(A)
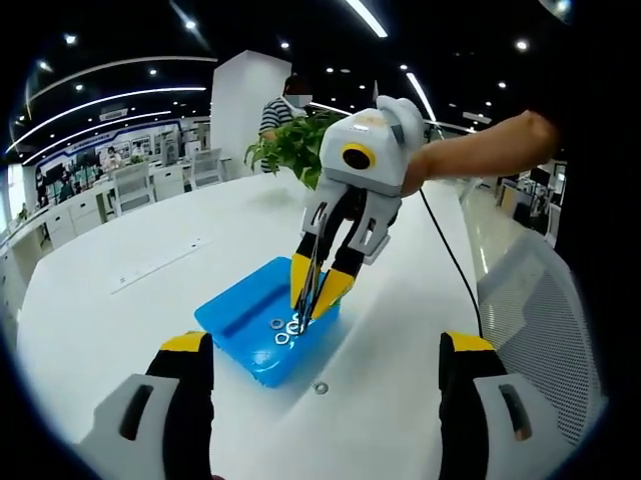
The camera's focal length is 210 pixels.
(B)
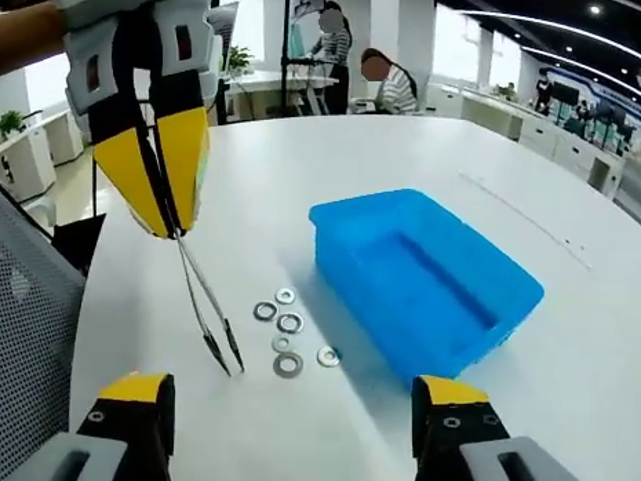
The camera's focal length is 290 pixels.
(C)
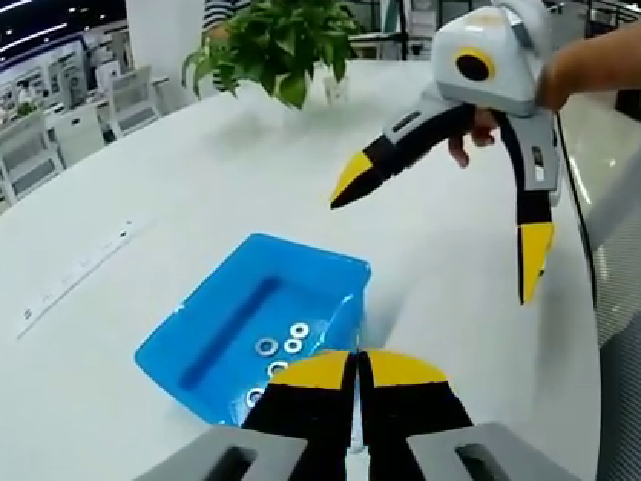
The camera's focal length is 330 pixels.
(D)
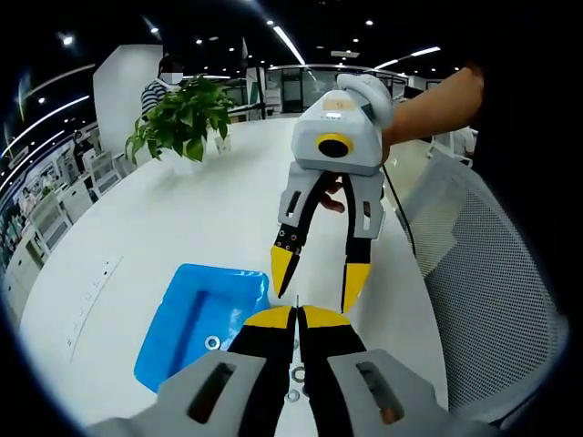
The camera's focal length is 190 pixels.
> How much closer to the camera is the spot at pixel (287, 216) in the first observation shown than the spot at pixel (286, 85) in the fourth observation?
4.443 m
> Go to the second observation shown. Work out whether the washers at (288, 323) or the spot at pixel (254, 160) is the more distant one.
The spot at pixel (254, 160)
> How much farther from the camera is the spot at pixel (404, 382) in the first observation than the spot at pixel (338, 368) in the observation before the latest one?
0.087 m
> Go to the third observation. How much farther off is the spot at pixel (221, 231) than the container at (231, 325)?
0.129 m
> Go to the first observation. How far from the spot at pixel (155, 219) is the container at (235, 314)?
0.604 m
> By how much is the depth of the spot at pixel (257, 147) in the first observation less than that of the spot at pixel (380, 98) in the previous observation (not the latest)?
0.199 m
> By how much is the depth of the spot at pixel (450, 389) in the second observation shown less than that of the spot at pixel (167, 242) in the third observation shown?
0.278 m
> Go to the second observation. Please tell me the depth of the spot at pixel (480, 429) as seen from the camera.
0.086 m
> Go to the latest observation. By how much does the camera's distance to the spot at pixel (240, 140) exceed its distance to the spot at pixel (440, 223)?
0.635 m
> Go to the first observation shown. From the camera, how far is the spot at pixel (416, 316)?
0.287 m
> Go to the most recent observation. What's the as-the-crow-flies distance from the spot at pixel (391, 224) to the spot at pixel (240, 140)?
0.868 m
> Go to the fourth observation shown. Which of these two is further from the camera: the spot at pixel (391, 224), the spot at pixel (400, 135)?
The spot at pixel (391, 224)
